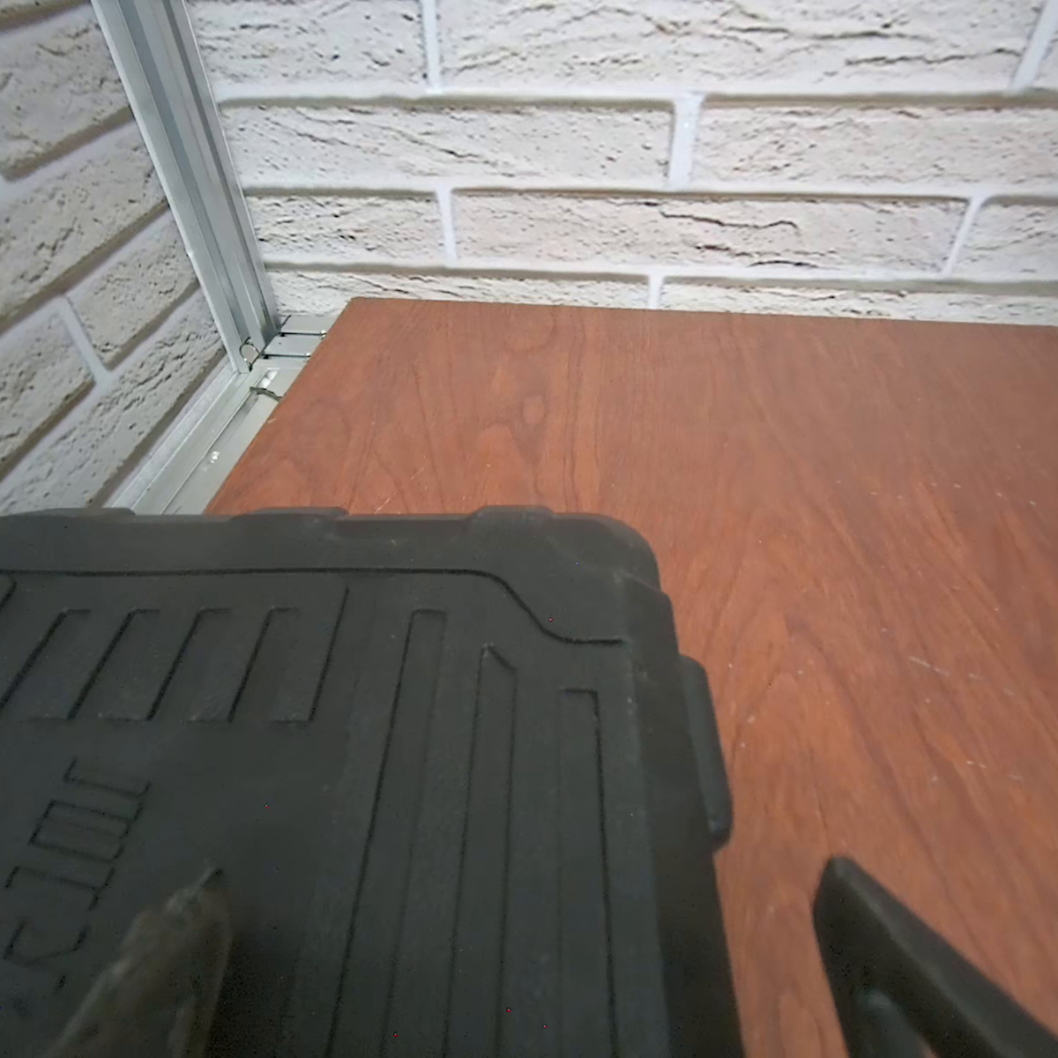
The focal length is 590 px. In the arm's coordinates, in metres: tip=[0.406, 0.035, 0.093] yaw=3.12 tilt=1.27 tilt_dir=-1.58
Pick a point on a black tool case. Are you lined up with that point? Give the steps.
Black tool case: at (33, 714)
Where the gripper would land if it went straight down: (531, 891)
Offset right in the picture ~ -0.108 m
Offset up in the picture ~ 0.035 m
Picture right, in the arm's axes = (cos(yaw), sin(yaw)) = (cos(3.12), sin(3.12)) = (-1.000, 0.022)
Picture up, in the arm's axes = (-sin(yaw), cos(yaw)) = (-0.022, -1.000)
Move = offset right * picture right + offset up * picture up = -0.108 * (-1.000, 0.022) + 0.035 * (-0.022, -1.000) = (0.107, -0.037) m
Goal = tip + move = (0.406, 0.035) + (0.107, -0.037) = (0.513, -0.002) m
Length of the move = sqrt(0.107**2 + (-0.037)**2) = 0.113 m
Lined up (within 0.02 m)? 0.113 >= 0.02, so no
